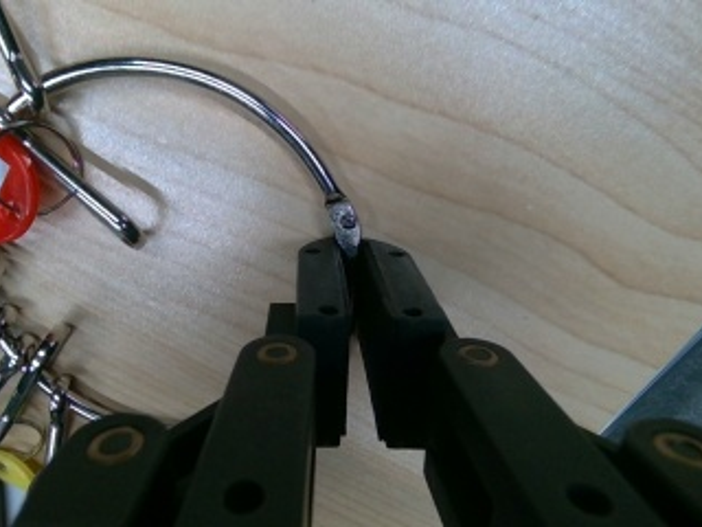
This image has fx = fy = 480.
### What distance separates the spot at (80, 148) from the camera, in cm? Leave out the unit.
9.3

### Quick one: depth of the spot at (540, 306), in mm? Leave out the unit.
114

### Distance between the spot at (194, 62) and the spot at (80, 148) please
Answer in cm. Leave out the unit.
3.0

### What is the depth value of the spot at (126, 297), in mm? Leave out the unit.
106

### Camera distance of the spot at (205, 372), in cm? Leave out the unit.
11.4

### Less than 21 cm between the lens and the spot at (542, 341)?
Yes.

